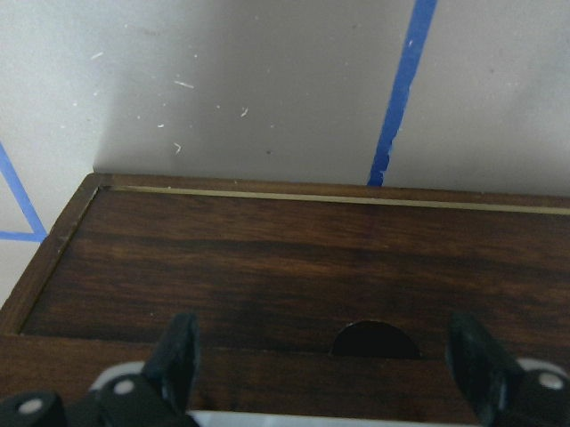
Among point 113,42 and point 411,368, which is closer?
point 411,368

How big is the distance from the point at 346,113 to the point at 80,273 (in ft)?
0.542

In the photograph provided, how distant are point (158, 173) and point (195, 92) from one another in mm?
67

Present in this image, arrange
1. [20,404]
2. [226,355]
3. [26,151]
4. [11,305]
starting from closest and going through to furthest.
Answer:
[20,404]
[226,355]
[11,305]
[26,151]

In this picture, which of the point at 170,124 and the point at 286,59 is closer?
the point at 286,59

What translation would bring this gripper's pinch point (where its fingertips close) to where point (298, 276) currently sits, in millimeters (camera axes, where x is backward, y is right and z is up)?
(-55, -8, 6)

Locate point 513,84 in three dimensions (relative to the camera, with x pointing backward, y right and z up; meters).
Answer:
(-0.218, 0.116, 0.067)

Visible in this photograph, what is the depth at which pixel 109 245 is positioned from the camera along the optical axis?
22.6 centimetres

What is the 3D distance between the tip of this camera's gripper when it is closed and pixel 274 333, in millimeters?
40

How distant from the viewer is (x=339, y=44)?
0.207 meters

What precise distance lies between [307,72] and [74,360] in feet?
0.566

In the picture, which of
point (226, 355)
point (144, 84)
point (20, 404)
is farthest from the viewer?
point (144, 84)

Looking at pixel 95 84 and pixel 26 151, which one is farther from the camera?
pixel 26 151

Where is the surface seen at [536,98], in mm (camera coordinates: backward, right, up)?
(-222, 131, 61)

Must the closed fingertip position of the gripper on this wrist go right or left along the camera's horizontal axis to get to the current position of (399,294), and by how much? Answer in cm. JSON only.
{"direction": "right", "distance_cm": 4.2}

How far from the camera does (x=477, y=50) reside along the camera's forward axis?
206 mm

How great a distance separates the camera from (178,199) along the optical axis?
25.6cm

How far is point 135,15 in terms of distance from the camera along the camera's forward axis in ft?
0.665

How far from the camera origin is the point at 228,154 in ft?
0.845

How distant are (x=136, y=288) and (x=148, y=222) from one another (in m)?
0.047

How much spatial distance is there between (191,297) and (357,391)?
0.091 metres

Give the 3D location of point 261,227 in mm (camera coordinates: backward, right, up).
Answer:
(-240, -18, -9)

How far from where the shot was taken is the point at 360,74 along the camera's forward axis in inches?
8.58

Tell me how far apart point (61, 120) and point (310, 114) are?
0.485 ft

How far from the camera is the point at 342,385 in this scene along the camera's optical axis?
158 mm

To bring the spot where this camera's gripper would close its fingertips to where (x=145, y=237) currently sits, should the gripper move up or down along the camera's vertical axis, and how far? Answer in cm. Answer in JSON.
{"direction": "up", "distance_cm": 2.5}

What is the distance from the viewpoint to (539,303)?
208 millimetres
